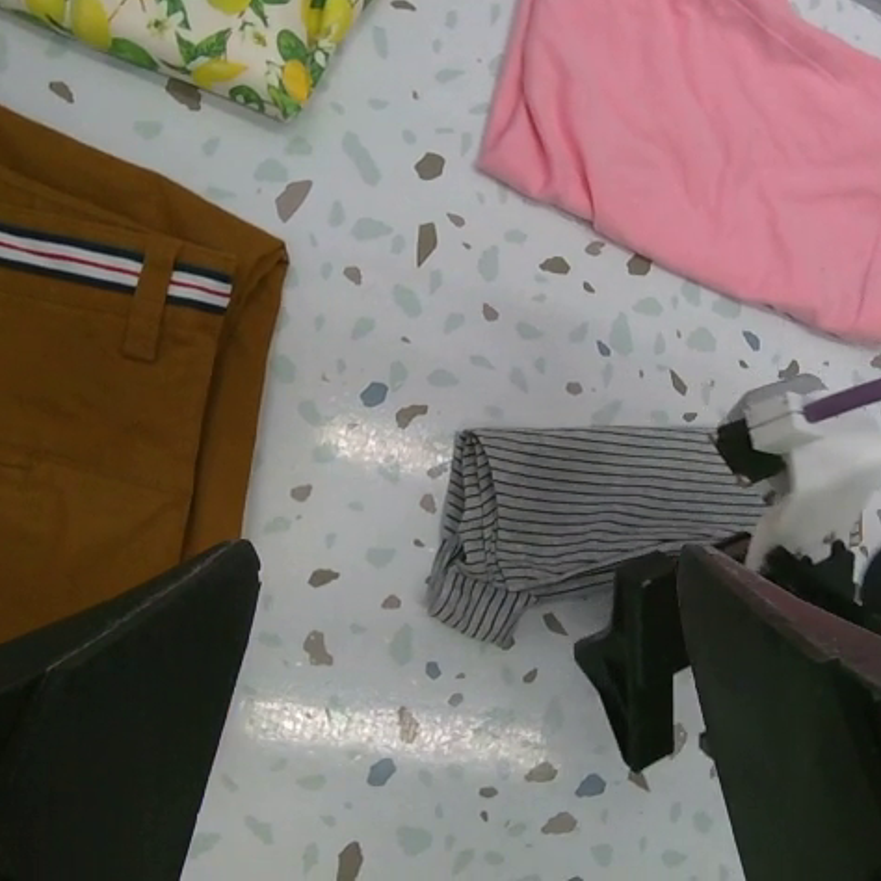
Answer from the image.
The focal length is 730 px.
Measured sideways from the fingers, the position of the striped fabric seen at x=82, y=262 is 17.1 cm left.
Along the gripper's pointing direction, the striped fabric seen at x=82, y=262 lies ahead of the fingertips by 18.1 cm.
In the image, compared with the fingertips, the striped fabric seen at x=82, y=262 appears higher.
